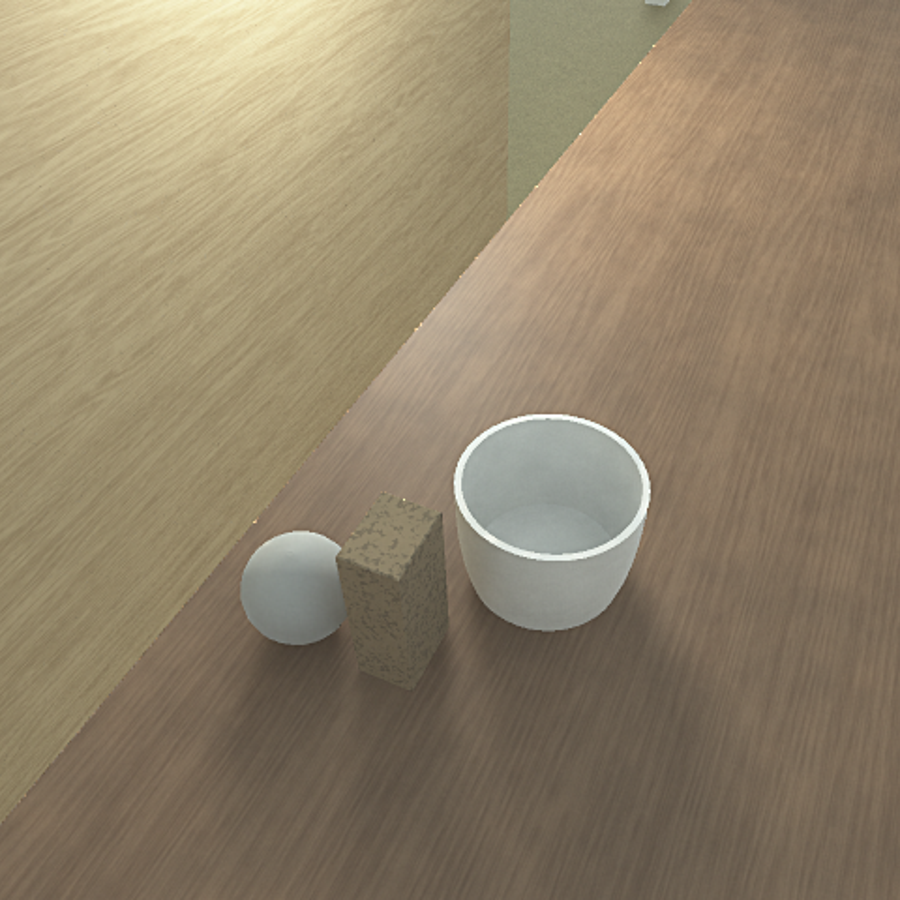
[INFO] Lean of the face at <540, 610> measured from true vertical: 7 deg
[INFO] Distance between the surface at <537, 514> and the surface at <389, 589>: 6.0 in
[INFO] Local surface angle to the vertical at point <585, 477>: 5 deg
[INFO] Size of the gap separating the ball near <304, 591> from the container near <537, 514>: 2.2 in
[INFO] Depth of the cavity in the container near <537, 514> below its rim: 2.6 in
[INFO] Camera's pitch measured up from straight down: 44 deg
